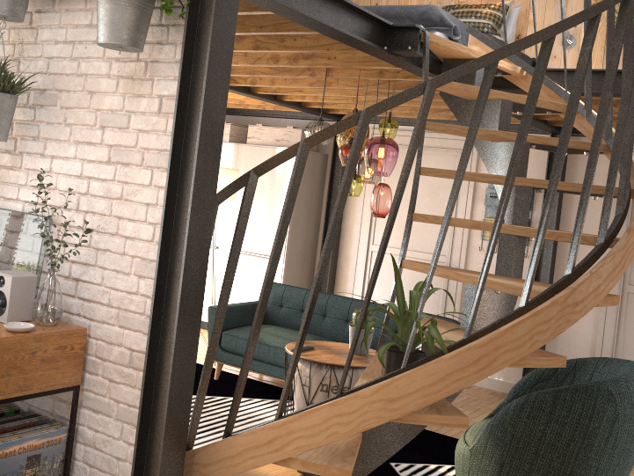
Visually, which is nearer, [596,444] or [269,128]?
[596,444]

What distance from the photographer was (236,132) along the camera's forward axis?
823 cm

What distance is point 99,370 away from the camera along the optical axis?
3180mm

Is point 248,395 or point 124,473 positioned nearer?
point 124,473

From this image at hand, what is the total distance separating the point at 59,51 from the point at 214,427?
279 cm

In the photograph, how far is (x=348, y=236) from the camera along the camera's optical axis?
26.4ft

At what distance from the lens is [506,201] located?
9.27 ft

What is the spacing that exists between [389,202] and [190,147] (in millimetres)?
2481

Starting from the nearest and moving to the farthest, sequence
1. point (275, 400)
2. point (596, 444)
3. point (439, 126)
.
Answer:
point (596, 444)
point (439, 126)
point (275, 400)

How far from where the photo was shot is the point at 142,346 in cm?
305

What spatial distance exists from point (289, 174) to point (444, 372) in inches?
202

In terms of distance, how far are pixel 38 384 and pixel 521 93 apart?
3259 mm

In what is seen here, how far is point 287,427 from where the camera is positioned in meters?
2.85

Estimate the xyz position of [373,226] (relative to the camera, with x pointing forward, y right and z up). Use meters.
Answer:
(7.86, 0.57, 0.12)

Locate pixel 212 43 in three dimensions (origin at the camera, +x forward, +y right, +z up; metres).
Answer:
(2.77, -0.38, 0.70)

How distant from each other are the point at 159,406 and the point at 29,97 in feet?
4.99

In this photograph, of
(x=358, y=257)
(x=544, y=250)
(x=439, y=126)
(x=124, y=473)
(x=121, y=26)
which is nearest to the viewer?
(x=121, y=26)

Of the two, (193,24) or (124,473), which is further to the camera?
(124,473)

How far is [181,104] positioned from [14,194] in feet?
3.61

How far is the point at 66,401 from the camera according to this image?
10.8 feet

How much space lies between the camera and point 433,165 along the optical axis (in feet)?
24.7

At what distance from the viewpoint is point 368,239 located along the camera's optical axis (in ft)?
25.8

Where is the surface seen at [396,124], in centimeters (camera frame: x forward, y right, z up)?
(507, 52, 74)
